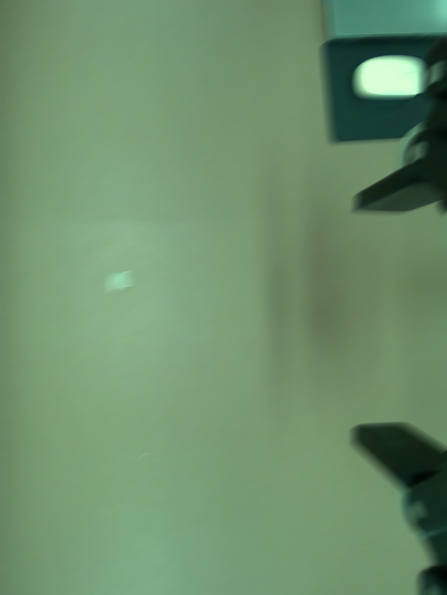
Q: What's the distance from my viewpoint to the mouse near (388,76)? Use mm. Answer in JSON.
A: {"value_mm": 566}
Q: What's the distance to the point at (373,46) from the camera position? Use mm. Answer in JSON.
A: {"value_mm": 578}
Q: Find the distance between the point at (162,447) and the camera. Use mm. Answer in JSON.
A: {"value_mm": 574}
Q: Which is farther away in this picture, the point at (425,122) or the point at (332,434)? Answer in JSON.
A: {"value": "point at (332,434)"}
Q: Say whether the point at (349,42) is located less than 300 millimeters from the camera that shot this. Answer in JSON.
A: {"value": false}
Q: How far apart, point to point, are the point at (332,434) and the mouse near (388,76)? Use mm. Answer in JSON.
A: {"value_mm": 589}
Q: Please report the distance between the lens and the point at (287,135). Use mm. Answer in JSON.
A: {"value_mm": 576}
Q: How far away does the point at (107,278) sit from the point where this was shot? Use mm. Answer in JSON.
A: {"value_mm": 553}
